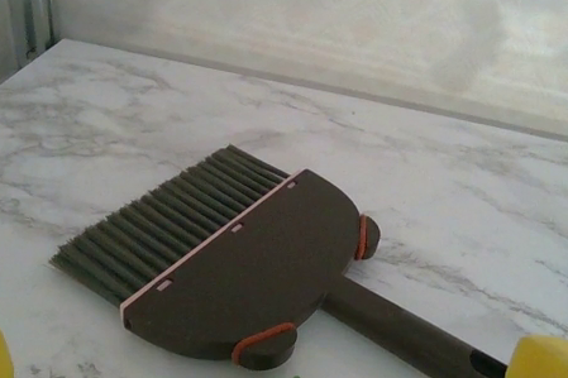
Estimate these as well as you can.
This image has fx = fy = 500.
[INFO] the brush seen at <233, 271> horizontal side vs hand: left
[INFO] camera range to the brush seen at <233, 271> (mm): 239
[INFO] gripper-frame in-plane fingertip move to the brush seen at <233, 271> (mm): 14 left, 73 down
